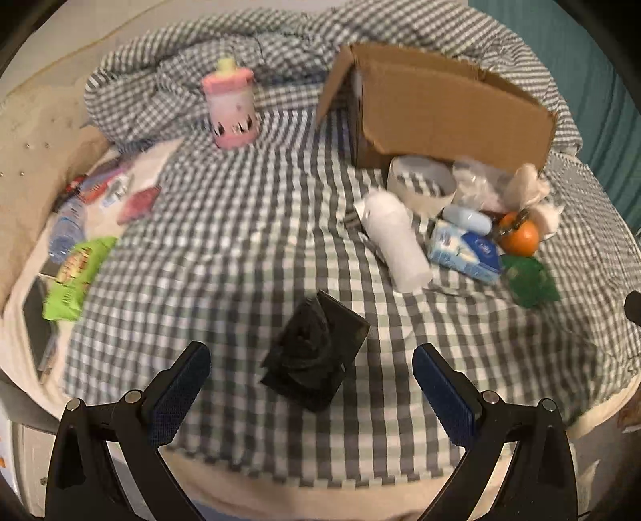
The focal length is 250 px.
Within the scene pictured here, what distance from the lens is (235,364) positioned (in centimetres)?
17.0

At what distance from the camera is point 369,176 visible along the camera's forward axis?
0.912ft

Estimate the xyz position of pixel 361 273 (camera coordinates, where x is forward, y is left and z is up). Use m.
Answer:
(0.208, -0.040, 0.002)

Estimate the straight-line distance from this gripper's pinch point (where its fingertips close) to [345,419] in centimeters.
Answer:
6.6

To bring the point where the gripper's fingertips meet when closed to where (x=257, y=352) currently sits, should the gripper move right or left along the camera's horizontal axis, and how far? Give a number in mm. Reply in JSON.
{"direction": "left", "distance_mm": 43}

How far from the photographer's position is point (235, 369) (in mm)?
168

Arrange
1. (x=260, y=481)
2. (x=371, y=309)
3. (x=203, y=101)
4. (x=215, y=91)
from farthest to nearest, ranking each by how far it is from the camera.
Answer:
(x=203, y=101) → (x=215, y=91) → (x=371, y=309) → (x=260, y=481)

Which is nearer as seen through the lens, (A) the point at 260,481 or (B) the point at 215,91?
(A) the point at 260,481

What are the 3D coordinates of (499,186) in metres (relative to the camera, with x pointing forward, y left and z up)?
(0.218, -0.217, 0.105)

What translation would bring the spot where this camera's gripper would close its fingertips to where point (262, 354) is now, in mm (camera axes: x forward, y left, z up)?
(44, 39, -24)

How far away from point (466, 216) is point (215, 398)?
27.0 cm

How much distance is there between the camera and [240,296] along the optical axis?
7.96 inches

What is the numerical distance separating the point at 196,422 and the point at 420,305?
0.198 meters

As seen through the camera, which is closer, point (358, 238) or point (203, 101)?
point (358, 238)

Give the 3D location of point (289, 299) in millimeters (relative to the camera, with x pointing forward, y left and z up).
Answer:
(198, 21, -19)

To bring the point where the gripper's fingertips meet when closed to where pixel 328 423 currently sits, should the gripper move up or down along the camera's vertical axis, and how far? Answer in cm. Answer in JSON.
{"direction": "down", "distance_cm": 6.3}

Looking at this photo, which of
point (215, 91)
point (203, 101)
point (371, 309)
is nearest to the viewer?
point (371, 309)

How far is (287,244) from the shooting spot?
0.755 ft

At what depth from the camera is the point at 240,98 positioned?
293 mm

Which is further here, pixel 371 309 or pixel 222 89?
pixel 222 89

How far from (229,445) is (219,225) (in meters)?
0.212

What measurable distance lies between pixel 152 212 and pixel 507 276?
1.410 ft

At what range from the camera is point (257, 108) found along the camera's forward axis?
38.2 cm

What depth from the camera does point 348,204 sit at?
0.256m

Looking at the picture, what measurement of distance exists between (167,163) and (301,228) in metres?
0.303

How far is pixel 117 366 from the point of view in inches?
6.48

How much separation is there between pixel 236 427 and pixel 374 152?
11.69 inches
